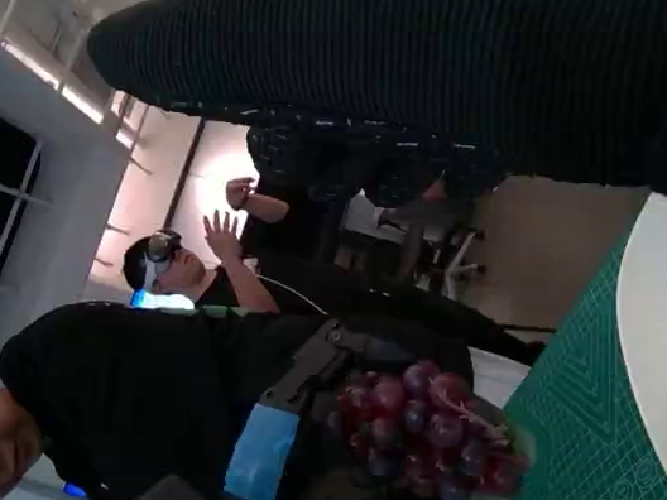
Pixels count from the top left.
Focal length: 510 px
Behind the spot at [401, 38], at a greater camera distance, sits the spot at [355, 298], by 103.5cm.
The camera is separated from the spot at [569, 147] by 6.9cm.
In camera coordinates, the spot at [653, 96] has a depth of 6.2cm.
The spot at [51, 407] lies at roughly 60.7cm from the camera.
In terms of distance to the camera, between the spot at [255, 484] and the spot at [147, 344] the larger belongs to the spot at [147, 344].
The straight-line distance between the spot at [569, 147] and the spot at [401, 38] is 2.9cm.
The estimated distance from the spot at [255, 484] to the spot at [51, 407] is 47.8cm.
